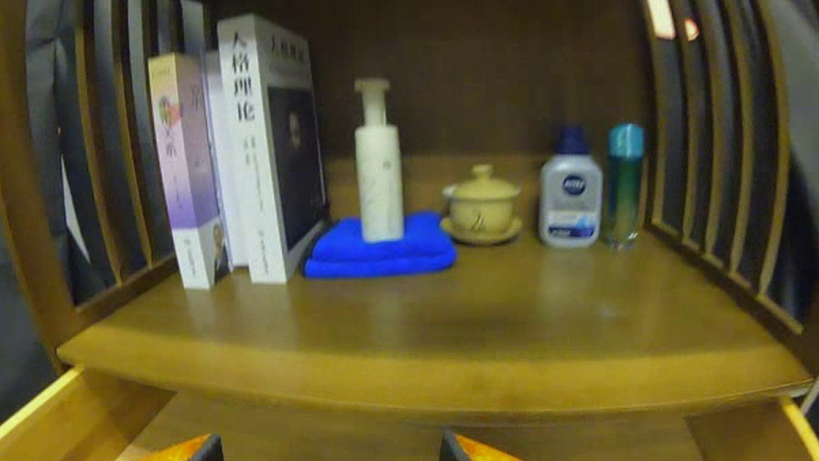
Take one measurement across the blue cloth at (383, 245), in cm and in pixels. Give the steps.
Actual size ≈ 12.6 cm
Edge pixels: (310, 252), (450, 239)
Size in the image = sqrt((450 - 310)^2 + (252 - 239)^2) = 141 px
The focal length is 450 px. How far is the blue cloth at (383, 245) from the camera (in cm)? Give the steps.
Depth = focal length * actual size / size in the image = 450 * 12.6 / 141 = 40.2 cm
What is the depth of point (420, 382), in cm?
23.6
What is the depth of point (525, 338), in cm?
26.6
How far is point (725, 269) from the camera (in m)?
0.28
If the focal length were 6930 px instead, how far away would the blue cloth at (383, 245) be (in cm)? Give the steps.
Depth = focal length * actual size / size in the image = 6930 * 12.6 / 141 = 619.3 cm
